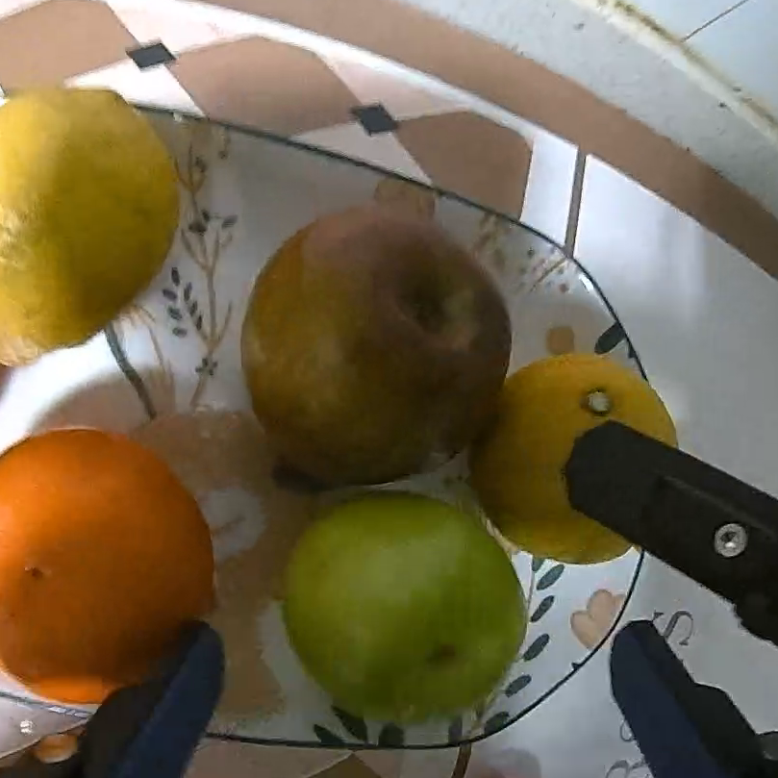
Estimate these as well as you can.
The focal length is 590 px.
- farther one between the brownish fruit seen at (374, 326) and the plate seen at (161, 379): plate
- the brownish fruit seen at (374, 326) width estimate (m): 0.06
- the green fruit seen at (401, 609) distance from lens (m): 0.13
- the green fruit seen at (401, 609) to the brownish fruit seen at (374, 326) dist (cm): 6
